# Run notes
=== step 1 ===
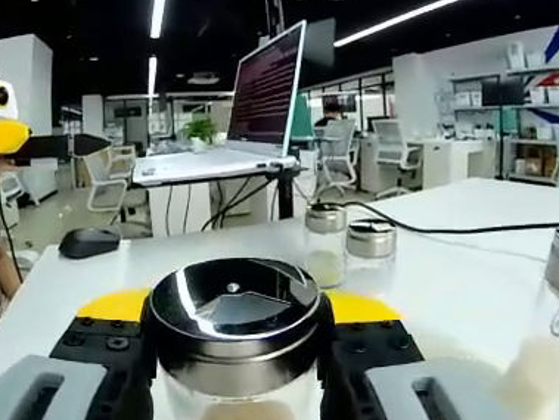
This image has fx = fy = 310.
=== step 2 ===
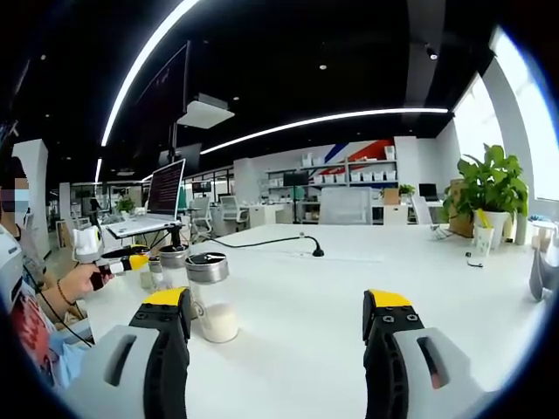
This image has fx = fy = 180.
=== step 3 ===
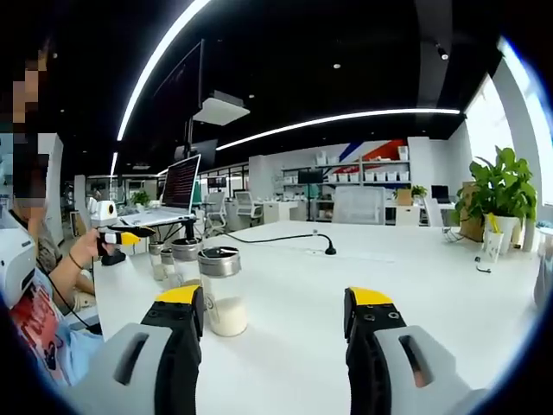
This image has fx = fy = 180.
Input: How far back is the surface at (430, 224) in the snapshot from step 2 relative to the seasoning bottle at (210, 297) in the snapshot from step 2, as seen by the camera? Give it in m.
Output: roughly 1.12 m
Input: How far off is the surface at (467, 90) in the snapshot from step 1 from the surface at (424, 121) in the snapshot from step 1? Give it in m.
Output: roughly 0.99 m
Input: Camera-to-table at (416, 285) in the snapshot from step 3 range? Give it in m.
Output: roughly 0.27 m
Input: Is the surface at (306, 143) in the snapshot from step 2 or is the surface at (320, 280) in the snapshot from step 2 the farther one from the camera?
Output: the surface at (306, 143) in the snapshot from step 2
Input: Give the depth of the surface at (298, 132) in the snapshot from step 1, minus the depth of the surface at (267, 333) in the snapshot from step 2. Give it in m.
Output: 1.64 m
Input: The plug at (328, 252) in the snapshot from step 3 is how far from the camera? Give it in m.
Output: roughly 0.54 m
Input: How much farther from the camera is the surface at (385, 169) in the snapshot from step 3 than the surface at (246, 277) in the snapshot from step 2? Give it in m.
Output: 3.75 m
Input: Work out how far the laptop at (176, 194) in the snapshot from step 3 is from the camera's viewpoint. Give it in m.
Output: roughly 0.74 m
